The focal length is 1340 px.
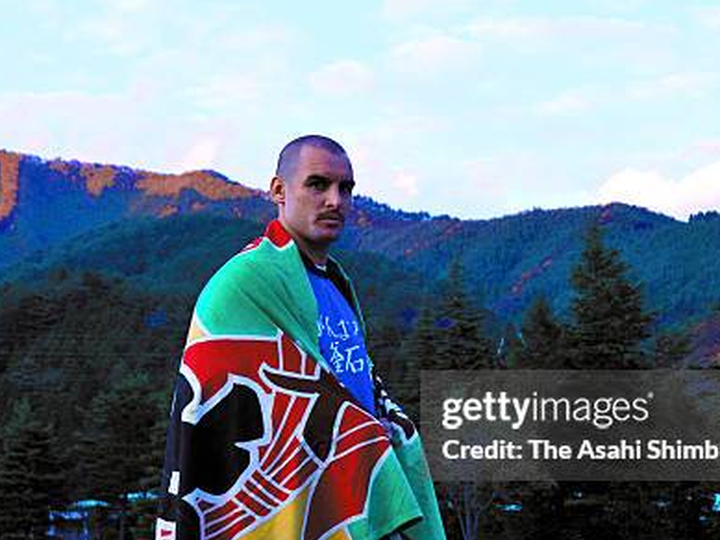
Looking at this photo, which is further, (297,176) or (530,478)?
(530,478)

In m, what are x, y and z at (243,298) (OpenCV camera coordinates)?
(-0.37, 0.09, 4.20)

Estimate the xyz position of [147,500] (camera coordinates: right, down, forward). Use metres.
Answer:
(-9.93, 10.75, 62.25)

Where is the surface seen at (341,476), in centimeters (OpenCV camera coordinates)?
(-6, 63, 406)

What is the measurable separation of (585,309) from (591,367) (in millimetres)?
2700

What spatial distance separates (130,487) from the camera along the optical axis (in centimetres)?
6745

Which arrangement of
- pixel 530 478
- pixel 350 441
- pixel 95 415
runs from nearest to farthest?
pixel 350 441
pixel 530 478
pixel 95 415

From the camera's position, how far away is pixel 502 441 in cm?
6195

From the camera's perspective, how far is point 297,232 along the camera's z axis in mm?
4503

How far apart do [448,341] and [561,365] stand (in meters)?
5.43

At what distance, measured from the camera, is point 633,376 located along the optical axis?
5972 centimetres

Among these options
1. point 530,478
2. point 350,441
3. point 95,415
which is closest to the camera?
point 350,441

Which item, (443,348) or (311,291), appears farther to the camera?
(443,348)

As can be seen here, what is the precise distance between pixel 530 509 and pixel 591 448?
13.6 ft

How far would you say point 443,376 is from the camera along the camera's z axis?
206 ft

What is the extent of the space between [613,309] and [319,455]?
2324 inches

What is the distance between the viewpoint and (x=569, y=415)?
63262mm

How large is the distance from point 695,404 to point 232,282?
5267cm

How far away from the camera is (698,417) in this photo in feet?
181

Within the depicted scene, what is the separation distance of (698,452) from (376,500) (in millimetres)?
52811

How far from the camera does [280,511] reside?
398 centimetres

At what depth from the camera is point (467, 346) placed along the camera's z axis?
6359 centimetres
